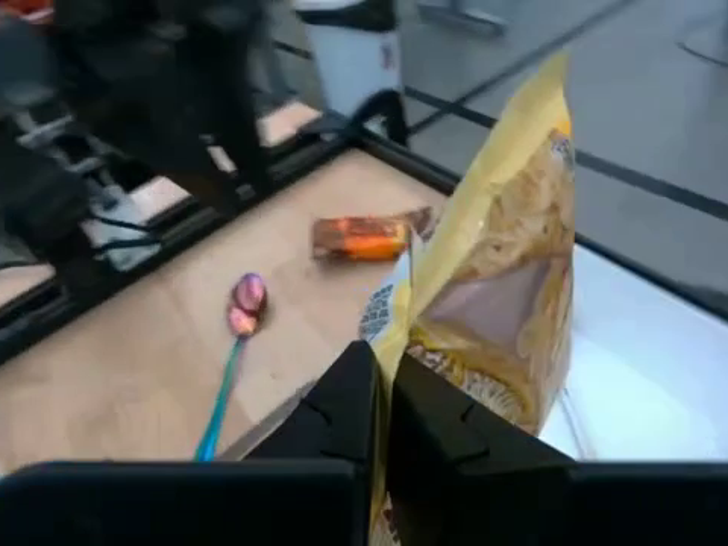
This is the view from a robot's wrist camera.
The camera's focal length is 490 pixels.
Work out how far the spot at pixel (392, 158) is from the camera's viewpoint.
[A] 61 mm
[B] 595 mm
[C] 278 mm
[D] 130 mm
[B]
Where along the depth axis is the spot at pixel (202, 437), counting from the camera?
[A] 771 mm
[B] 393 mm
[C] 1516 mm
[B]
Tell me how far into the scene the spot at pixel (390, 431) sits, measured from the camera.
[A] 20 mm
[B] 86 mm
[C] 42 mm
[B]
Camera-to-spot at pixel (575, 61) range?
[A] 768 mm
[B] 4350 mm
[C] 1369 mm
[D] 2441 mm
[D]
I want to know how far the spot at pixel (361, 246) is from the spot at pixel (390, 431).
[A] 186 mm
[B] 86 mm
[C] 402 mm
[C]
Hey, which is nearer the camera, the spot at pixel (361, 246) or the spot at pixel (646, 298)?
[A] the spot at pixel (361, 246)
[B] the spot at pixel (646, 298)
[B]
